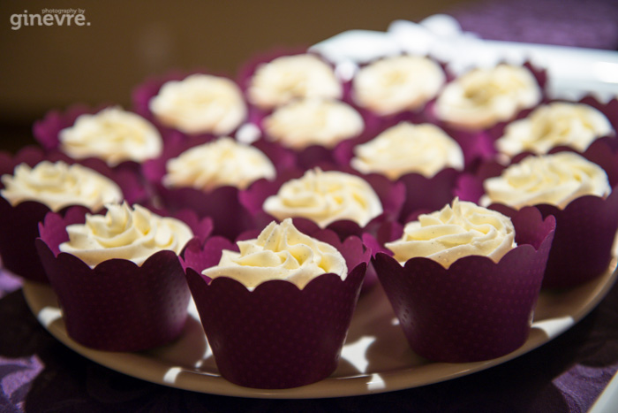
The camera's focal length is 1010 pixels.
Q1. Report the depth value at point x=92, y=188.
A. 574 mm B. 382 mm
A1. A. 574 mm

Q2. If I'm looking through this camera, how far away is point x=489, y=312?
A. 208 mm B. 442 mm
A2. B. 442 mm

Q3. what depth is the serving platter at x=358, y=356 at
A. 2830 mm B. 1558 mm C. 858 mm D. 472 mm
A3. D. 472 mm

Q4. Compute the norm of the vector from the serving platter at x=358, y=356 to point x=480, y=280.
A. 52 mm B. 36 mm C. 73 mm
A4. C. 73 mm

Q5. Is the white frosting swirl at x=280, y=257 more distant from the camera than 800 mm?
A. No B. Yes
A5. A. No

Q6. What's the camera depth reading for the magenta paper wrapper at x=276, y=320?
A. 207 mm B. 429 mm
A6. B. 429 mm

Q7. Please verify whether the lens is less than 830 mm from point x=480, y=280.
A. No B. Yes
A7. B. Yes

